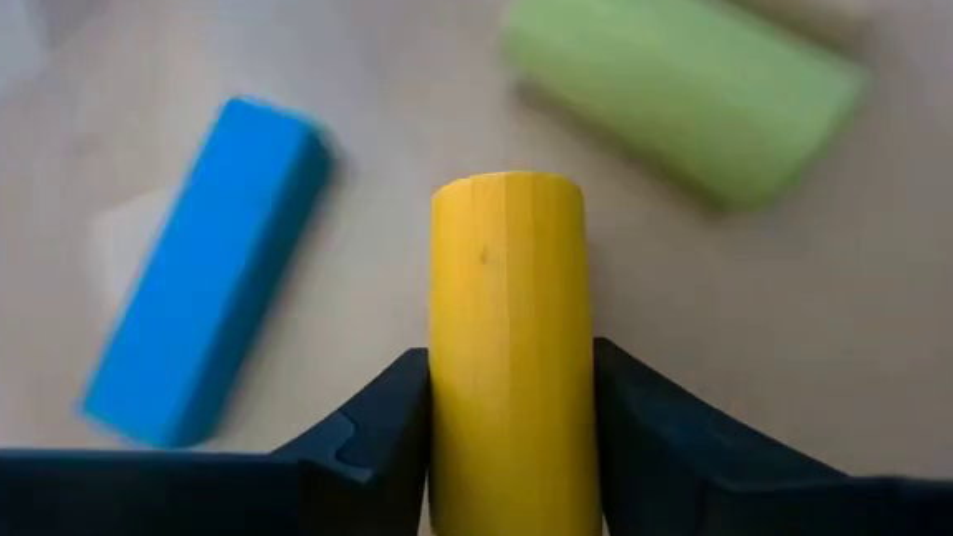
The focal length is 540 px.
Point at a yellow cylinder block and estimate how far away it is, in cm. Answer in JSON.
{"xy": [513, 455], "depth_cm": 8.2}
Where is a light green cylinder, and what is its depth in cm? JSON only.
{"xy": [679, 71], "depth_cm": 9.4}
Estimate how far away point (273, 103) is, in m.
0.137
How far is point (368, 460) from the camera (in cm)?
5.9
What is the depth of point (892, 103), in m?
0.114
